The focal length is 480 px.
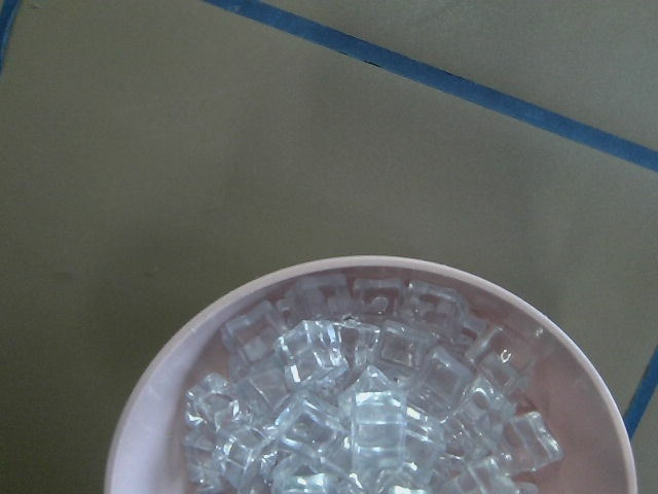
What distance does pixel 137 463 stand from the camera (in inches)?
7.74

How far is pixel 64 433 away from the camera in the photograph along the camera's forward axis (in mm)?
282

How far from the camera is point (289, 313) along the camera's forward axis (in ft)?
0.708

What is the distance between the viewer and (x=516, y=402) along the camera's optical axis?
219mm

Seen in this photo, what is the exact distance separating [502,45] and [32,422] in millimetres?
343

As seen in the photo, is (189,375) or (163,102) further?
(163,102)

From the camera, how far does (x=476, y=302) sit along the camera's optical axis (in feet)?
0.675

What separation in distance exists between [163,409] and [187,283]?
8.0 centimetres

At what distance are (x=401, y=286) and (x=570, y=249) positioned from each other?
0.360ft

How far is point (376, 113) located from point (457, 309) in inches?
4.44

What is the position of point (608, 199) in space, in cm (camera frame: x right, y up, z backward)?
(15.2, 2.5, -26.0)

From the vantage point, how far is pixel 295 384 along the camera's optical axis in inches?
8.45

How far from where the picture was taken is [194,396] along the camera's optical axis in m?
0.224

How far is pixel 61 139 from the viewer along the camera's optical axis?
0.262 m

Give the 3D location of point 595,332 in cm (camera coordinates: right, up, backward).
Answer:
(15.1, -5.0, -26.9)

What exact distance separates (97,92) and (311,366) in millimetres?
187

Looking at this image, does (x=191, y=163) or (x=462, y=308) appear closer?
(x=462, y=308)

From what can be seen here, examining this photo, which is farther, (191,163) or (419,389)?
(191,163)

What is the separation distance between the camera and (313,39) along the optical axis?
0.253 m

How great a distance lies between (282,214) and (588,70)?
7.13 inches

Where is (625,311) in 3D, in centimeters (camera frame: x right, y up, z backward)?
(16.6, -3.7, -26.7)
